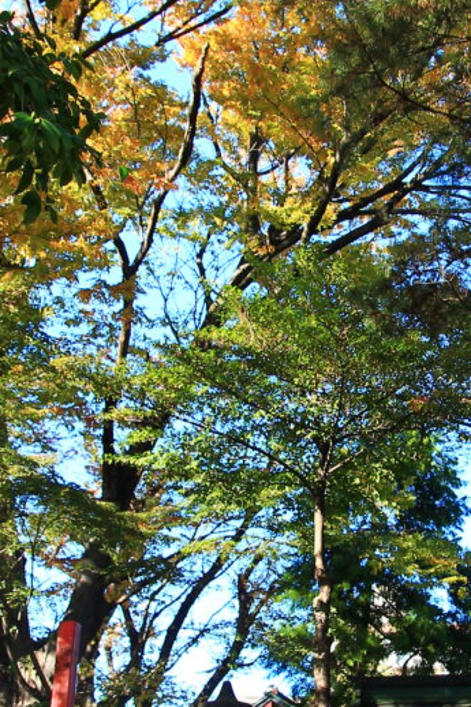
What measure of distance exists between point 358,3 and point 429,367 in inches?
130

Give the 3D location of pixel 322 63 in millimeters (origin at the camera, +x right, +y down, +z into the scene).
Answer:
(820, -2682, 11691)

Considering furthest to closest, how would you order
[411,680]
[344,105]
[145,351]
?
[411,680] → [145,351] → [344,105]

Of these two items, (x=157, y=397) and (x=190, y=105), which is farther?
(x=190, y=105)

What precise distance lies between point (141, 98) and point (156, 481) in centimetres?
458

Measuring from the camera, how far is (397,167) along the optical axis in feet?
50.8

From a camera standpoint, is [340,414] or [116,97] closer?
[340,414]

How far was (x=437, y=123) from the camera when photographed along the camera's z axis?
12346 millimetres

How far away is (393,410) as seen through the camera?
38.7ft

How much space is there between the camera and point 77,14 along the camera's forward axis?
577 inches

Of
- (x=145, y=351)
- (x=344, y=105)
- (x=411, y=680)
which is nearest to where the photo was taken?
(x=344, y=105)

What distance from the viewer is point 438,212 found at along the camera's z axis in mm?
13407

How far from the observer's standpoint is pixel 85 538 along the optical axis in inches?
490

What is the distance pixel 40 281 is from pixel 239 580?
4.21 m

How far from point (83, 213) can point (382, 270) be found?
3.72m

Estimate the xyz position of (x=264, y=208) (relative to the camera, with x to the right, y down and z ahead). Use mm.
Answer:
(336, -1646, 14296)

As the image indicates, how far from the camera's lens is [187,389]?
12.1 metres

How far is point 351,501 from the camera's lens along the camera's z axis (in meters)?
13.8

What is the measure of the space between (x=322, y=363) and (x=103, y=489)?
13.0 feet

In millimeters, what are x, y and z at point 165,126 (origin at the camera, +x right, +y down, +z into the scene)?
(-844, -2800, 15720)

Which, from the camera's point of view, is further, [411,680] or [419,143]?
[411,680]

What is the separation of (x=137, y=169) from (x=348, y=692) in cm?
954

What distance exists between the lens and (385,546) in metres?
12.7
